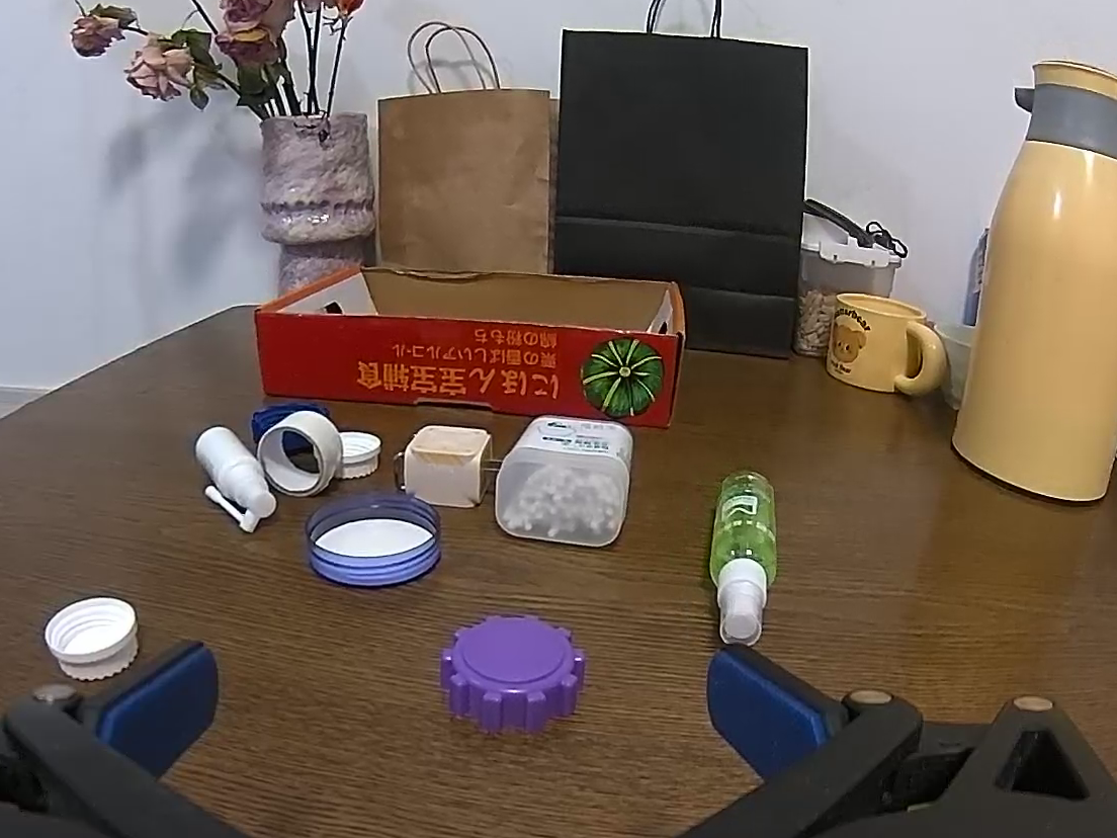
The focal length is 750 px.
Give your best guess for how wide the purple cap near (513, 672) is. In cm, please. About 5.3cm
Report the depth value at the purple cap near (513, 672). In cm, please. About 26.5cm
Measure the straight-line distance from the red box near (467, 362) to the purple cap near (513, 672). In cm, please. About 32.1cm
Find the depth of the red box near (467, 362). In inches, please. About 21.6in
